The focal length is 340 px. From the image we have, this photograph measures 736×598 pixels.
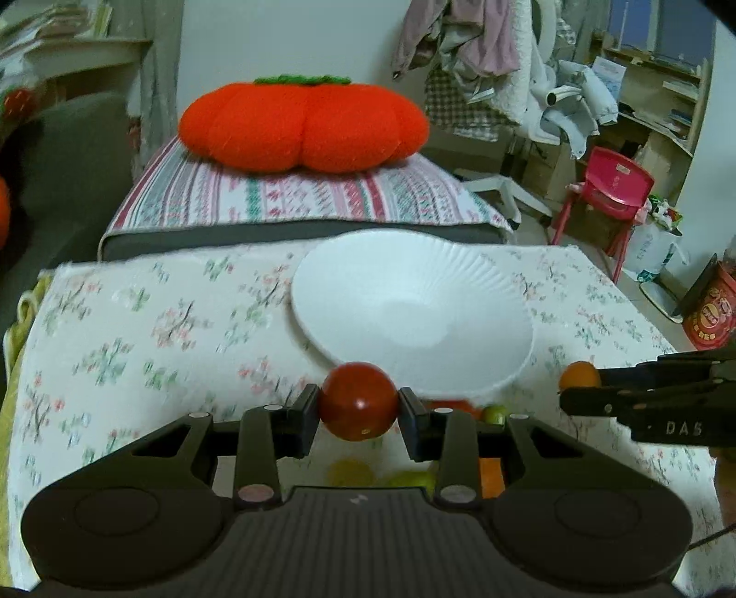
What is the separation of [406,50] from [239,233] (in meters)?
1.03

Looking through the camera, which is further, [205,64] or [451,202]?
[205,64]

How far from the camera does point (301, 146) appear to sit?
355 mm

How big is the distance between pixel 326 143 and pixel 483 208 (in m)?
0.24

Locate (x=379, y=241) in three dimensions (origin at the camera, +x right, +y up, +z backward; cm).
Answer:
(2.2, 7.6, -35.0)

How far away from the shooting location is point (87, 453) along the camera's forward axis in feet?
0.55

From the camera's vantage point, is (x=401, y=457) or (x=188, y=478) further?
(x=401, y=457)

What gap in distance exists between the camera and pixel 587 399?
166 mm

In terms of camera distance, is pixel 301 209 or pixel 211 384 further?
pixel 301 209

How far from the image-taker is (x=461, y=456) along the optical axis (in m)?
0.07

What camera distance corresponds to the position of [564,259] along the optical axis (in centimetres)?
49.4

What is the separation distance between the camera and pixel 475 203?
17.85 inches

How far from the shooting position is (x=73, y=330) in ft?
0.73

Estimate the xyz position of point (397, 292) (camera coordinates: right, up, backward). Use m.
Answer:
(0.038, 0.022, -0.336)

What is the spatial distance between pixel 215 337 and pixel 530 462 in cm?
25.7

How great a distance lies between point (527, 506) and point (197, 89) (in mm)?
2027

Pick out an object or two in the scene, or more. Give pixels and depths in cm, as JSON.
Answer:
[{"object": "empty white plate", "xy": [483, 295], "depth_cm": 32.4}, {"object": "red tomato", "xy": [359, 401], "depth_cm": 13.5}, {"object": "orange", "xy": [578, 375], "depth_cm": 18.7}]

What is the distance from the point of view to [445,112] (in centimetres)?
111.4
